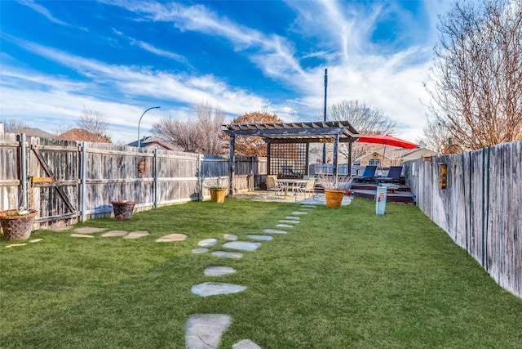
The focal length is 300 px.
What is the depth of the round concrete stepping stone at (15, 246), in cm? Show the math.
Edge pixels: (5, 246), (27, 244)
Physical span ≈ 29.7 cm
Apparent span = sqrt((27 - 5)^2 + (246 - 244)^2) = 22 px
Distance from the camera = focal length * physical span / apparent span = 300 * 29.7 / 22 = 405.0 cm
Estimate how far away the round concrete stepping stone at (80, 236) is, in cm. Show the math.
Edge pixels: (70, 235), (94, 237)
Physical span ≈ 38.7 cm
Apparent span = sqrt((94 - 70)^2 + (237 - 235)^2) = 24 px
Distance from the camera = focal length * physical span / apparent span = 300 * 38.7 / 24 = 483.8 cm
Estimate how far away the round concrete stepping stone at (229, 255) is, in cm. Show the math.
Edge pixels: (211, 253), (242, 256)
Physical span ≈ 39.8 cm
Apparent span = sqrt((242 - 211)^2 + (256 - 253)^2) = 31 px
Distance from the camera = focal length * physical span / apparent span = 300 * 39.8 / 31 = 385.2 cm
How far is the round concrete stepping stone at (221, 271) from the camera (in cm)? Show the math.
Edge pixels: (203, 271), (236, 271)
Physical span ≈ 34.6 cm
Apparent span = 236 - 203 = 33 px
Distance from the camera = focal length * physical span / apparent span = 300 * 34.6 / 33 = 314.5 cm
